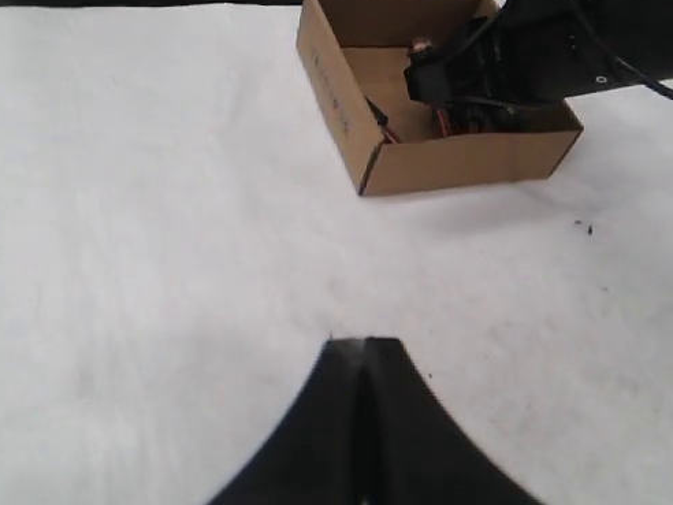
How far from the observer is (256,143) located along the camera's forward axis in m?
0.438

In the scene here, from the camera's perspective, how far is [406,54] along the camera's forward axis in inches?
20.77

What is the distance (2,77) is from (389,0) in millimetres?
266

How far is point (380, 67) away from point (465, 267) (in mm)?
189

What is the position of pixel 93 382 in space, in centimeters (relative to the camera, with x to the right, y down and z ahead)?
(-11.1, 5.9, 32.1)

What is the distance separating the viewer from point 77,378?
1.052ft

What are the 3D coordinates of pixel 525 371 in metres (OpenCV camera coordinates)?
(0.103, 0.064, 0.372)

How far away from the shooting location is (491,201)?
1.471ft

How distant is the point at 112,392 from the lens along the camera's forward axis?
320 millimetres

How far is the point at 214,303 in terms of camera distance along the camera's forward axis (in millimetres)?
358

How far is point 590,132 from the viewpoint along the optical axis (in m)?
0.521

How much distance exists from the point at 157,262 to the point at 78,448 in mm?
103

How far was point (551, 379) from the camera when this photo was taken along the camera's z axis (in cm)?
37.2

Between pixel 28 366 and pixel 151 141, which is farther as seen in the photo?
pixel 151 141

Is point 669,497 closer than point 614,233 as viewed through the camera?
Yes

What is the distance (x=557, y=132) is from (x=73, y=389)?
33.5cm

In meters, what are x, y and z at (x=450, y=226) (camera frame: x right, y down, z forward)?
(0.073, -0.017, 0.427)

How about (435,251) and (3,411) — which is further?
(435,251)

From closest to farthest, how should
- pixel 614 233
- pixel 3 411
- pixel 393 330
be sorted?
pixel 3 411 < pixel 393 330 < pixel 614 233

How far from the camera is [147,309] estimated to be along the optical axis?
34.9 centimetres

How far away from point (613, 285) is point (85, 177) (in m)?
0.326

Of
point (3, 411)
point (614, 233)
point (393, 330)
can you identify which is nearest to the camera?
point (3, 411)

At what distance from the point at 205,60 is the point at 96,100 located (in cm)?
8.5
